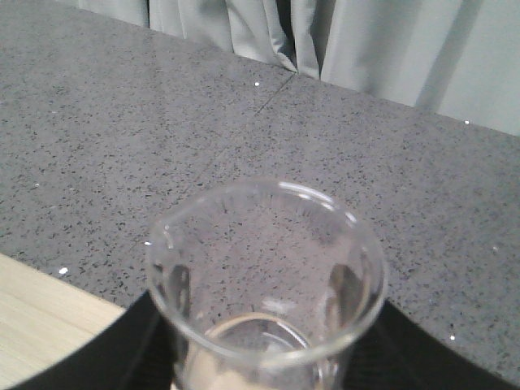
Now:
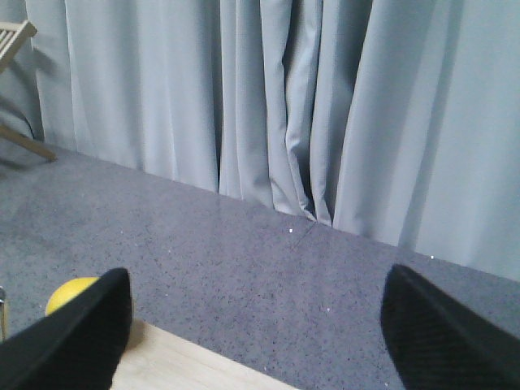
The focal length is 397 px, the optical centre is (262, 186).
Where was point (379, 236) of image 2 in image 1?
[388, 93]
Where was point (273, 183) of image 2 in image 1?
[231, 9]
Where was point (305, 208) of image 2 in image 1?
[281, 50]
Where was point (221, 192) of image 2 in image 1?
[152, 27]
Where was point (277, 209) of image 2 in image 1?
[238, 52]
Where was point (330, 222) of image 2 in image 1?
[317, 72]
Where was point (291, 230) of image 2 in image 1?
[257, 83]
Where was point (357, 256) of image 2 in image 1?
[358, 122]
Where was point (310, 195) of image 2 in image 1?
[289, 29]
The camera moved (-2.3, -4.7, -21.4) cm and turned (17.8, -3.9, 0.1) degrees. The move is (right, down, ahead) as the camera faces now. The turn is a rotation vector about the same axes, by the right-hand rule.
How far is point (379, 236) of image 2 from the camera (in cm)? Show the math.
In image 1: (388, 93)
Lens distortion: small
Corrected for the turn = (388, 93) rotated by (-17.8, 3.9, -0.1) degrees = (415, 217)
Parallax in x = 415 - 379 = 36 px
Pixels from centre = 415 - 262 = 153 px
Depth = (focal length · move right - pixels from centre · move ahead) / parallax = (397 · (-2.3) - 153 · (-21.4)) / 36 = (-913.1 - (-3274.2)) / 36 = 2361.1 / 36 = 65.6 cm
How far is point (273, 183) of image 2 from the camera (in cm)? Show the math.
In image 1: (231, 9)
Lens distortion: small
Corrected for the turn = (231, 9) rotated by (-17.8, 3.9, -0.1) degrees = (260, 143)
Parallax in y = 143 - 183 = -40 px
Pixels from centre = 143 - 186 = -43 px
Depth = (focal length · move down - pixels from centre · move ahead) / parallax = (397 · (-4.7) - (-43) · (-21.4)) / (-40) = (-1865.9 - 920.2) / (-40) = -2786.1 / (-40) = 69.7 cm
